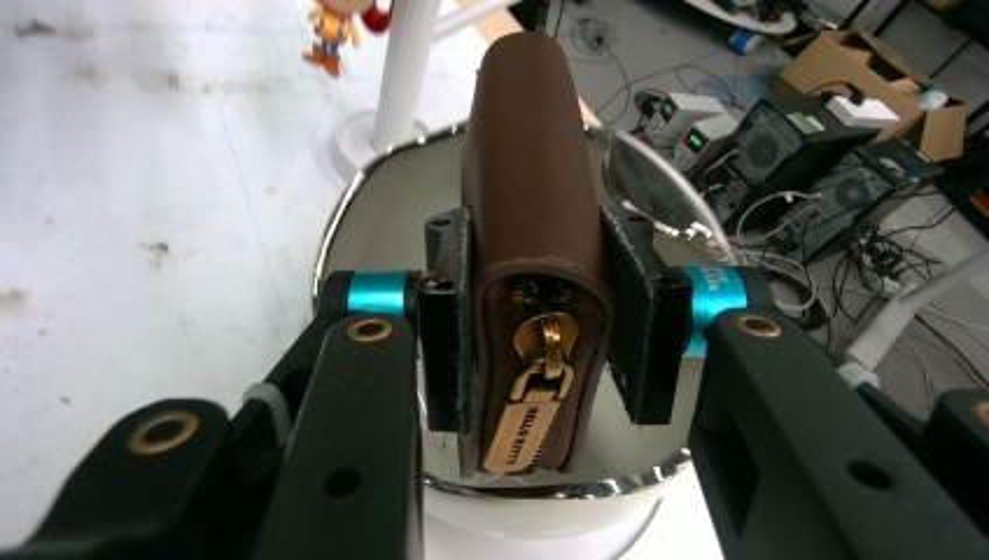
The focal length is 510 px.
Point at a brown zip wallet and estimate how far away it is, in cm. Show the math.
Position in the image: (532, 220)
Edges: (473, 252), (602, 254)
Size in the image = sqrt((602 - 473)**2 + (254 - 252)**2) = 129 px
True size ~ 2.5 cm
Depth = focal length * true size / size in the image = 510 * 2.5 / 129 = 9.9 cm
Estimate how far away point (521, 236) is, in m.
0.098
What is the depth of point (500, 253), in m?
0.097
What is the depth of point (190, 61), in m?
0.294
